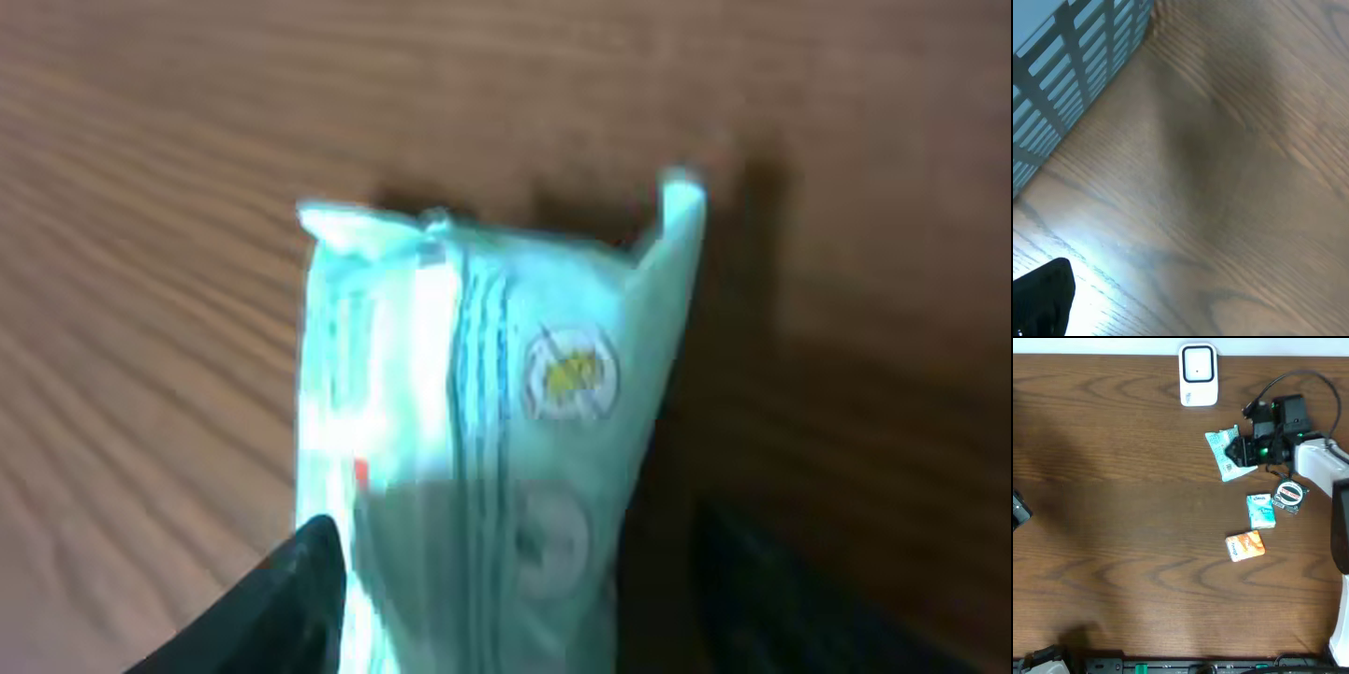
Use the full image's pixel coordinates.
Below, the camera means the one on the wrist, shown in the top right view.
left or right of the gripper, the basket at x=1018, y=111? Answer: Left.
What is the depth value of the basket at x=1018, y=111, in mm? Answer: 185 mm.
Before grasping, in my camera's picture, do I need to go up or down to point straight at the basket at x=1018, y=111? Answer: Up.
